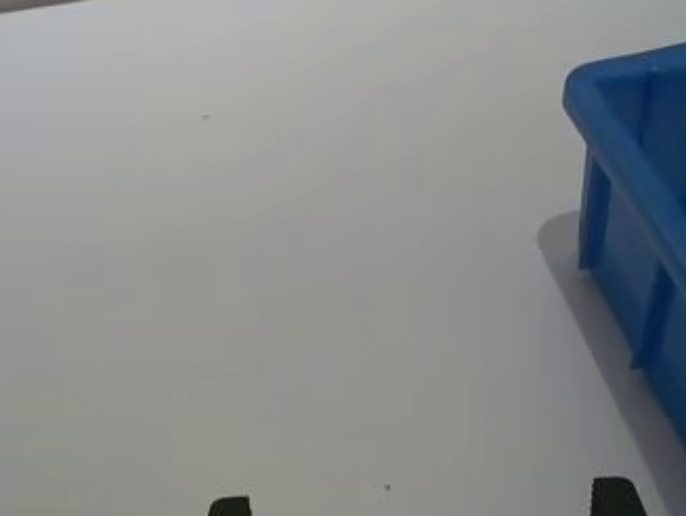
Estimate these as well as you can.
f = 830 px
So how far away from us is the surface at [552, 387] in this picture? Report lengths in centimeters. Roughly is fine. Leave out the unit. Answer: 26
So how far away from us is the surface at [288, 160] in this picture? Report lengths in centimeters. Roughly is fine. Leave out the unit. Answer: 34
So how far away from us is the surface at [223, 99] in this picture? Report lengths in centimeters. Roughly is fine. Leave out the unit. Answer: 37
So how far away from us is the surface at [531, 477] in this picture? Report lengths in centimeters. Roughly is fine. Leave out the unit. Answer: 24
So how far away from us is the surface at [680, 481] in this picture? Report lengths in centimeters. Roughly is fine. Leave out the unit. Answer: 24
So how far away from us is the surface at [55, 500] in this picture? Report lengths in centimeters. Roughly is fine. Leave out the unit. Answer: 25
